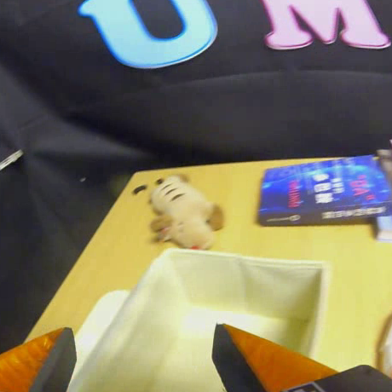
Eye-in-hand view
- Distance of the blue book near column 326, row 191 from the lens (inches)?
- Around 20.4 inches.
- Which one is closer up, the table near column 358, row 261 or the striped plush tiger near column 182, row 211?
- That would be the table.
- Camera-to-surface at column 80, row 200 range (inches)?
- 38.1 inches or so.
- Measure how far the blue book near column 326, row 191 and the striped plush tiger near column 182, row 211 are from each other. (in inches)
- Straight line: 11.7 inches.
- The surface at column 127, row 64 is how far from the camera (inches)?
- Around 26.5 inches.
- Any idea how far the surface at column 116, row 339 is from the table near column 358, row 261 (inches)?
- Best guess: 16.3 inches.
- Estimate how far from the lens the surface at column 116, row 339 is. (in inches)
- Roughly 9.9 inches.
- What's the distance from my viewpoint to the surface at column 177, row 262 (inches)?
- I'd say 13.2 inches.
